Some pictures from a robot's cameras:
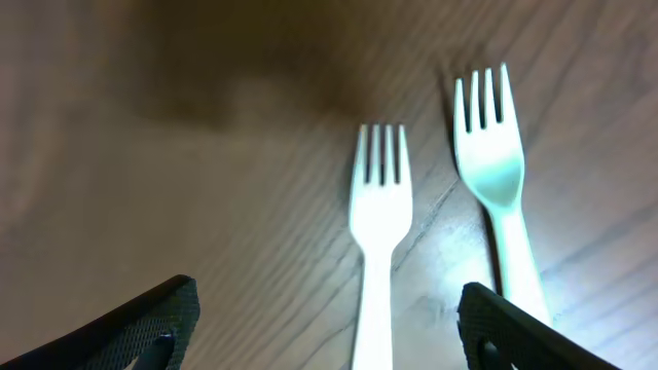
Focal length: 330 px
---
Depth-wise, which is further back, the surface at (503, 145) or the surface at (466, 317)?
The surface at (503, 145).
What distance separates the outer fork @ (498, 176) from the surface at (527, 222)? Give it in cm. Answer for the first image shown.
Around 2.9 centimeters.
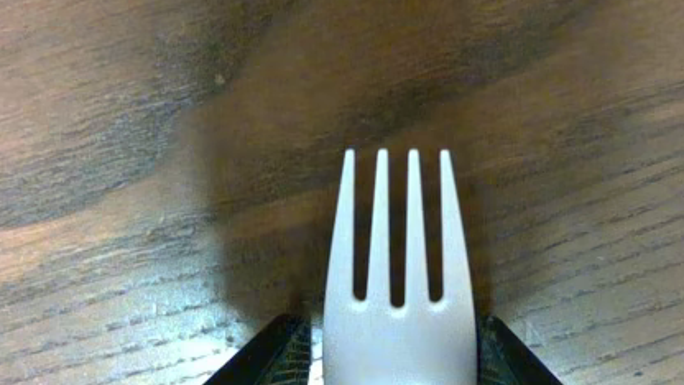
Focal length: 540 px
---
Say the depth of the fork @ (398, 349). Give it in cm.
Around 9.1 centimeters.
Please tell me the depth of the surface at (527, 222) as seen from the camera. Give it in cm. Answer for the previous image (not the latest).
Around 14.6 centimeters.
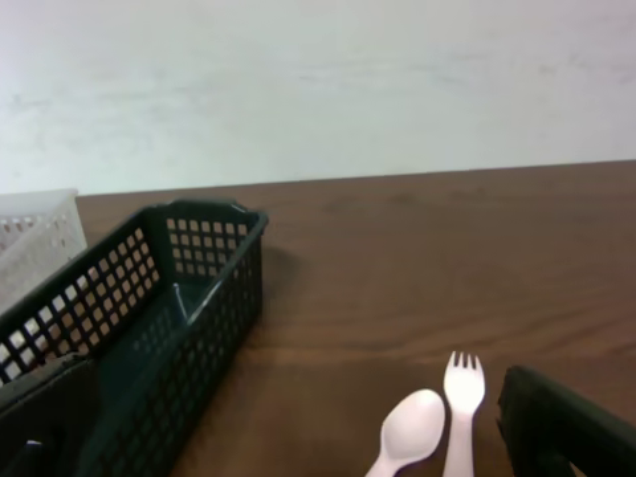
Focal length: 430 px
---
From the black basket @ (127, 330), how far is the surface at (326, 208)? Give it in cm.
Around 27.7 centimeters.
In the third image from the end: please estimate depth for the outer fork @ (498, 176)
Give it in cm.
Around 13.8 centimeters.
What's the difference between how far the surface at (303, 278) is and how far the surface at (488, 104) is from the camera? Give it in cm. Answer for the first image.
Around 3.5 centimeters.
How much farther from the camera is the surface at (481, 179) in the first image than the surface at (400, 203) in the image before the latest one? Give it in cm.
4.9 centimeters.
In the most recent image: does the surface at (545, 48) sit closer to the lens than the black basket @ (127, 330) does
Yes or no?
No.
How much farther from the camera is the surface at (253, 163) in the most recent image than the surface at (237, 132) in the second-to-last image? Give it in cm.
51.7 centimeters.
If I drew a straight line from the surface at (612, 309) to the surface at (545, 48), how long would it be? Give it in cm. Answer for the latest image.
Around 33.8 centimeters.
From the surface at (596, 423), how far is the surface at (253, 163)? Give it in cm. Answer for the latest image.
Around 57.0 centimeters.
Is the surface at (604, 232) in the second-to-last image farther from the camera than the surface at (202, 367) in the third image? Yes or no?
No.
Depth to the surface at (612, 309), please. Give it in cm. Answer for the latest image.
Around 35.9 centimeters.
